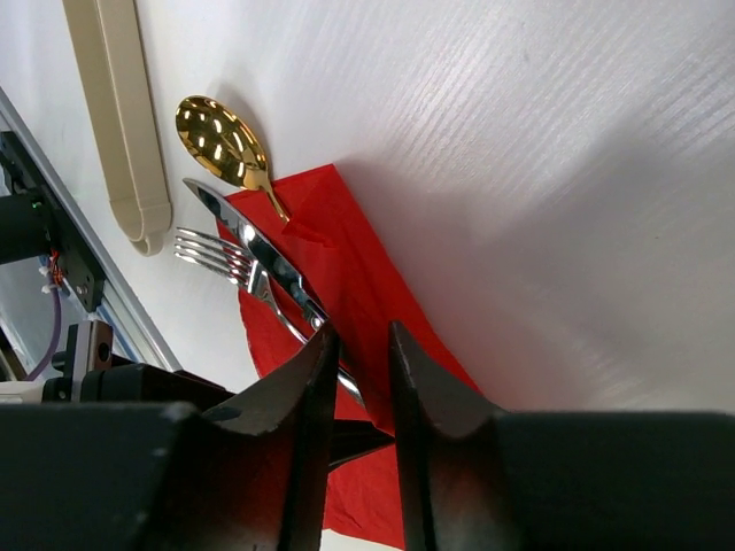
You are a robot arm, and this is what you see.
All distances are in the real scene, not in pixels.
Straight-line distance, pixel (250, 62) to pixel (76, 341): 14.1 centimeters.
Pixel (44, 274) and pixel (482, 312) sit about 53.8 centimeters from each other.
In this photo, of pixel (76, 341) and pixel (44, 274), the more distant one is pixel (44, 274).
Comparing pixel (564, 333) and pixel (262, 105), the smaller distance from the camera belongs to pixel (564, 333).
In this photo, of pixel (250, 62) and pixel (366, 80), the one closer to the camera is pixel (366, 80).
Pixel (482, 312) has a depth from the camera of 17.0 centimeters.
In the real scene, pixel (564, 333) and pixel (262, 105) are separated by 16.4 centimeters, point to point.
